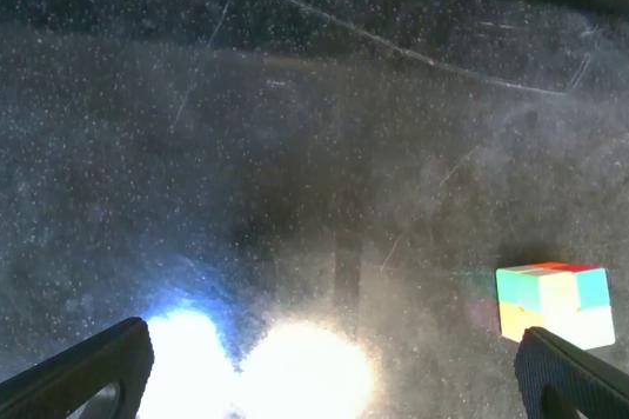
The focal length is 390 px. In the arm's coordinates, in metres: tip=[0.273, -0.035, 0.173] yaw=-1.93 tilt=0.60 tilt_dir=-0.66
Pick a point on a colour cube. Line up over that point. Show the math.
Colour cube: at (554, 299)
Going straight down, the gripper lands at: (289, 273)
Error right in the image ~ 0.167 m
Error up in the image ~ -0.012 m
Image right, in the arm's axes = (cos(yaw), sin(yaw)) = (cos(-1.93), sin(-1.93)) = (-0.352, -0.936)
Image up, in the arm's axes = (-sin(yaw), cos(yaw)) = (0.936, -0.352)
Move = error right * image right + error up * image up = 0.167 * (-0.352, -0.936) + (-0.012) * (0.936, -0.352) = (-0.070, -0.152) m
Goal = tip + move = (0.273, -0.035) + (-0.070, -0.152) = (0.203, -0.187) m
Length of the move = sqrt((-0.070)**2 + (-0.152)**2) = 0.167 m
Already lined up (within 0.02 m)? 0.167 >= 0.02, so no
